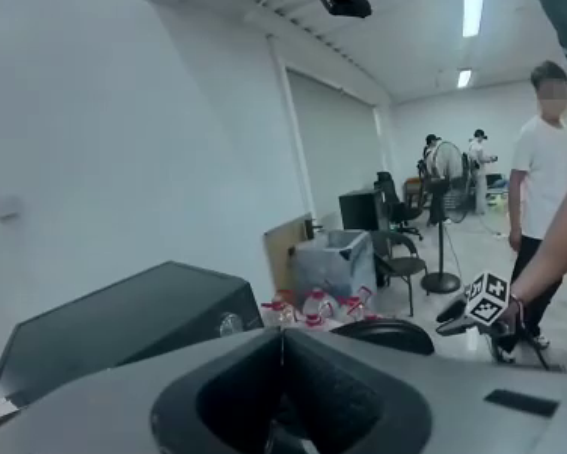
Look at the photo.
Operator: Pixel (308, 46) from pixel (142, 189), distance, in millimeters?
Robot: About 2344 mm, straight-line.
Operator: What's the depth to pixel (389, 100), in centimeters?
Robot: I'd say 463.7 cm.
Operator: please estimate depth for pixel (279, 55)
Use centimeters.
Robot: 186.0 cm.
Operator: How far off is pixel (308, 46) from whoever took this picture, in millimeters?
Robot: It's about 2095 mm away.
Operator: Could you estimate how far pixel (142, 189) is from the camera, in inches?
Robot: The camera is 41.4 in from pixel (142, 189).
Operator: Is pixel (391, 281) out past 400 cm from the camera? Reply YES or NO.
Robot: NO
